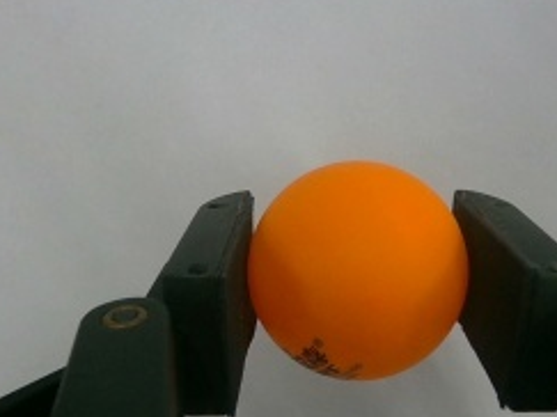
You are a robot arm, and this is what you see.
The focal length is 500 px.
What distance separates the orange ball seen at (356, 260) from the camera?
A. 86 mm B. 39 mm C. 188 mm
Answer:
A. 86 mm
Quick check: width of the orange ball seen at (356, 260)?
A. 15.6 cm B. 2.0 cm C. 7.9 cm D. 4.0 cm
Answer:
D. 4.0 cm
